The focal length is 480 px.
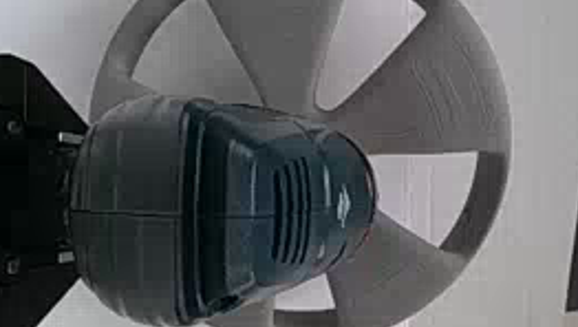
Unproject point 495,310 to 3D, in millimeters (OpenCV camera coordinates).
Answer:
(494, 351, 1120)

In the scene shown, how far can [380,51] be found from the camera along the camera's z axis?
15.55 inches

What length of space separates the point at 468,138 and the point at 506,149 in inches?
1.06

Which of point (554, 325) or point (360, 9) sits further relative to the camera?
point (554, 325)

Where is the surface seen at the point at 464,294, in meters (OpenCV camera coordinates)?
(0.411, 0.308, 1.100)

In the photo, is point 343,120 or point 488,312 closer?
point 343,120

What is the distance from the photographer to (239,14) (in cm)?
30.3

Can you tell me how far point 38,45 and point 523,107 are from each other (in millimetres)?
940

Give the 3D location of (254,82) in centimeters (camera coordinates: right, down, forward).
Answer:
(-2.3, -5.2, 31.7)

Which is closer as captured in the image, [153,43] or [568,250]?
[153,43]

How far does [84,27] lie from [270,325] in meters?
0.27

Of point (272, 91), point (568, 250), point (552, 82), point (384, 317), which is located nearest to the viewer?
point (272, 91)

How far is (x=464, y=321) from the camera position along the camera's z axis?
1.12 metres

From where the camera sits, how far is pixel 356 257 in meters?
0.33

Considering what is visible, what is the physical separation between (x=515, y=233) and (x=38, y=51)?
1029 mm

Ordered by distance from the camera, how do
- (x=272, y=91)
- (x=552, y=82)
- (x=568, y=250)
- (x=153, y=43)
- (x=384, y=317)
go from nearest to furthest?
1. (x=272, y=91)
2. (x=384, y=317)
3. (x=153, y=43)
4. (x=552, y=82)
5. (x=568, y=250)

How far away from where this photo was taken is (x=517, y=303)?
1.12m

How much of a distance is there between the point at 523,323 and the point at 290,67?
1.11m

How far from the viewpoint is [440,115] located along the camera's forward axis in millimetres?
305

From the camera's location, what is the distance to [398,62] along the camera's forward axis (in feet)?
0.98

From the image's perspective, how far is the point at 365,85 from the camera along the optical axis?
316 millimetres

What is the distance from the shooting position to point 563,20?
0.98 meters

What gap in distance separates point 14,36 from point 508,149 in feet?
1.22
